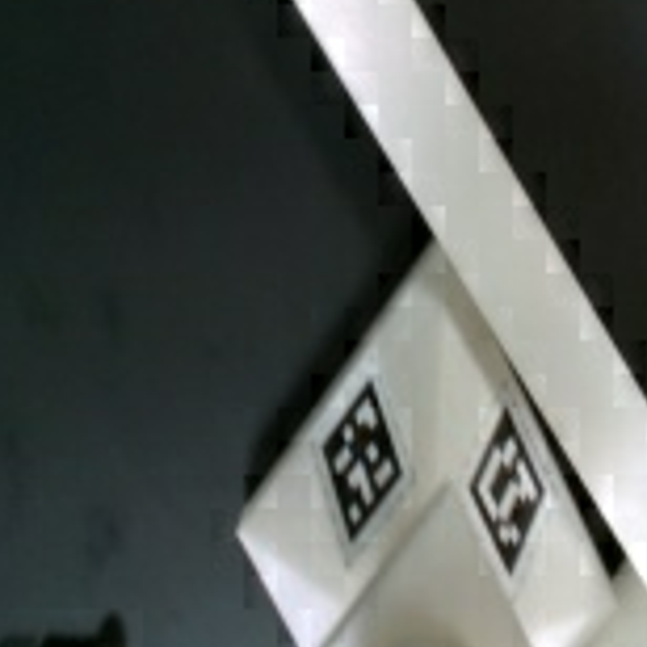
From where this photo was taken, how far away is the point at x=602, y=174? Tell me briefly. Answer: From the lens, the point at x=602, y=174 is about 191 millimeters away.
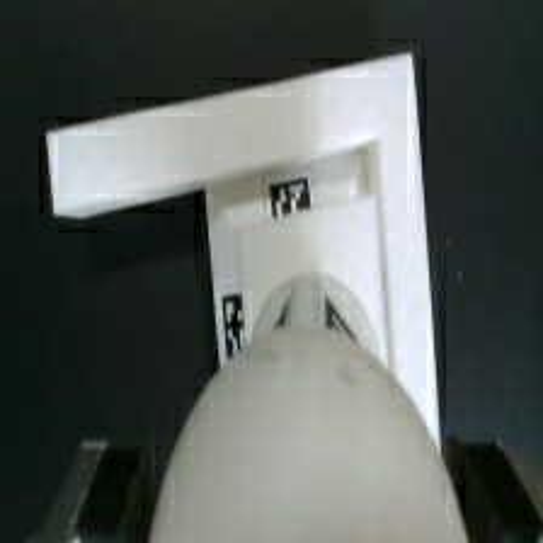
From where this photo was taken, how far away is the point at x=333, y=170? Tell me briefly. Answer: From the lens, the point at x=333, y=170 is about 199 millimeters away.
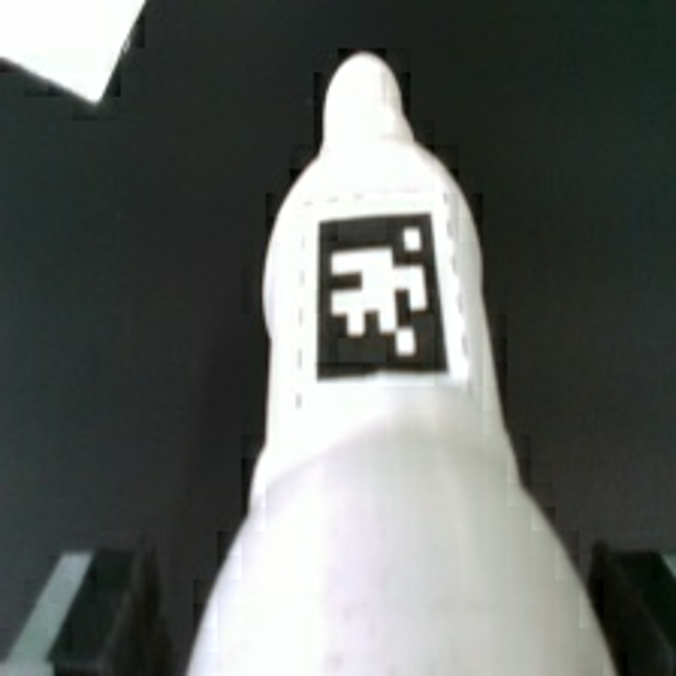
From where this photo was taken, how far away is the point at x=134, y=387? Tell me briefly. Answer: From the lens, the point at x=134, y=387 is about 115 millimeters away.
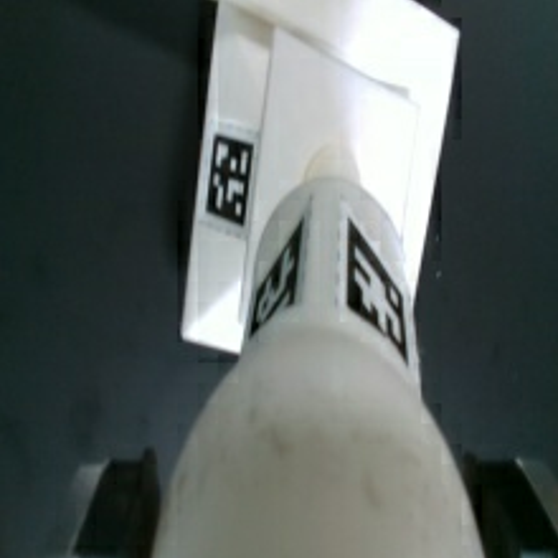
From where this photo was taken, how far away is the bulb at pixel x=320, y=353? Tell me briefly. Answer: From the lens, the bulb at pixel x=320, y=353 is about 72 millimeters away.
